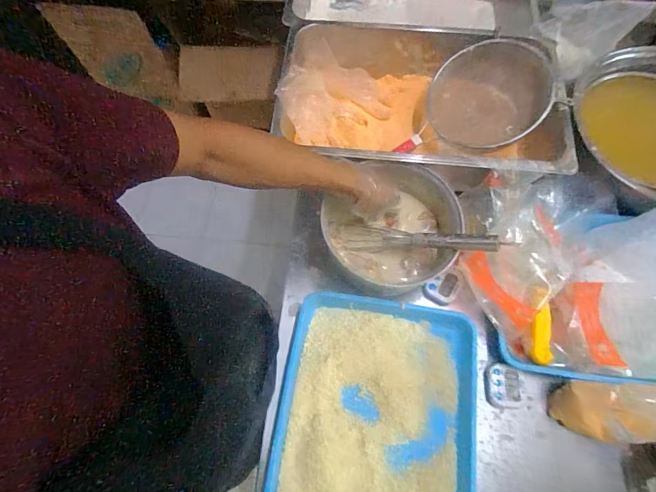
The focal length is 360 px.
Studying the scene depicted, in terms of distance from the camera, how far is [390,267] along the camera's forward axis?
651mm

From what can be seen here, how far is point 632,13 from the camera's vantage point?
0.64 m

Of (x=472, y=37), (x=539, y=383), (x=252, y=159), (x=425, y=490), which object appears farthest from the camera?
(x=472, y=37)

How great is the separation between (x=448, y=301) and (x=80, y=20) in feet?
4.24

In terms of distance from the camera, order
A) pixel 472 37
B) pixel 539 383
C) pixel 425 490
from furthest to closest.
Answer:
1. pixel 472 37
2. pixel 539 383
3. pixel 425 490

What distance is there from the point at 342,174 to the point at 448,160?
0.21 m

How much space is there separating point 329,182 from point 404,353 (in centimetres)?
32.9

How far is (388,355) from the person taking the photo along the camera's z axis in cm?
62.5

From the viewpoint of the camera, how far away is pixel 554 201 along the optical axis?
24.96 inches

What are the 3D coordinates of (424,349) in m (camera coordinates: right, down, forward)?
(0.169, 0.181, 0.623)

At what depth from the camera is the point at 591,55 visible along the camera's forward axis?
712 millimetres

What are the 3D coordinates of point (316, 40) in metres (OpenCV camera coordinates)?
(-0.024, -0.420, 0.728)

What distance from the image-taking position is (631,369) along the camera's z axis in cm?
56.9

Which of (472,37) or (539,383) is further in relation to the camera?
(472,37)

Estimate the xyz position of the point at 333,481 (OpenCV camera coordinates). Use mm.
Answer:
(9, 366, 553)

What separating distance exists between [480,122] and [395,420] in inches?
24.37

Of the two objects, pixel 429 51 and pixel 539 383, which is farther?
pixel 429 51

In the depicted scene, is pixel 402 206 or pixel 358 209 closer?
pixel 358 209

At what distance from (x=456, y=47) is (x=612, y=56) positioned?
0.31 metres

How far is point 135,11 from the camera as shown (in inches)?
42.71

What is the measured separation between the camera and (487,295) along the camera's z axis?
23.26 inches

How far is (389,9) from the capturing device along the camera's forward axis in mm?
968

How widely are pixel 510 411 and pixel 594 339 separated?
0.18 metres
